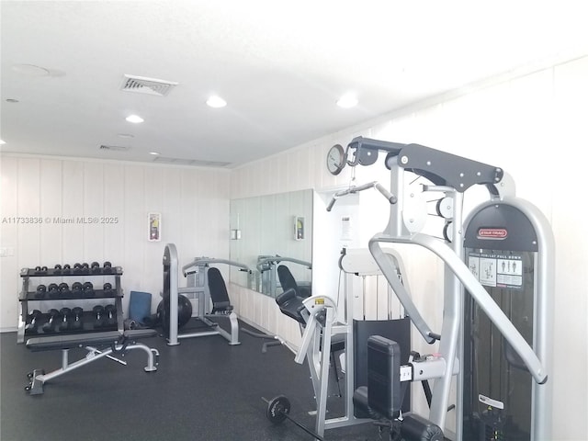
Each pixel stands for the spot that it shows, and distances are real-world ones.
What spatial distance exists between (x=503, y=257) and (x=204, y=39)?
1.89 metres

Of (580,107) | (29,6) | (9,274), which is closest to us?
(29,6)

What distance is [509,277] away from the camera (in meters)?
2.19

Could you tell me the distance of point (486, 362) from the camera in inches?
90.7

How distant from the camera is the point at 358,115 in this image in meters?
3.47

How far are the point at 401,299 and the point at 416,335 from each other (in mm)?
1062

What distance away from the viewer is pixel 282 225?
5.09m

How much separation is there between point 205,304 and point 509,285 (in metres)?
4.46

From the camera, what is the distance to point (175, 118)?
12.0 feet

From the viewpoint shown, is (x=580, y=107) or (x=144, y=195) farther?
(x=144, y=195)

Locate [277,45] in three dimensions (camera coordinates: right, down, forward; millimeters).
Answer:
(-82, -889, 2145)

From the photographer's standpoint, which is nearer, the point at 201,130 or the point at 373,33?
the point at 373,33

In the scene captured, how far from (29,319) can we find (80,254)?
1.15m

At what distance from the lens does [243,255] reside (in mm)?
6176

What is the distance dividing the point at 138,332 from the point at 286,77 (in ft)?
9.21

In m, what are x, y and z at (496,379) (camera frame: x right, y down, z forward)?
(1.08, 0.85, 2.25)

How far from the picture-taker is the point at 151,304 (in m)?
6.07

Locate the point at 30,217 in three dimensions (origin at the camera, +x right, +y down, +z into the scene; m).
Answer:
(-3.46, -0.04, 5.55)

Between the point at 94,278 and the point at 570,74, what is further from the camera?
the point at 94,278

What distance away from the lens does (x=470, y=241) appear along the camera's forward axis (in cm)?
238

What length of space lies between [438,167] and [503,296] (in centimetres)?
84

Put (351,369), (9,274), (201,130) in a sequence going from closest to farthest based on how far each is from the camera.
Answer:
(351,369)
(201,130)
(9,274)

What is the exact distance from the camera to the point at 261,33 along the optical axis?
201 centimetres
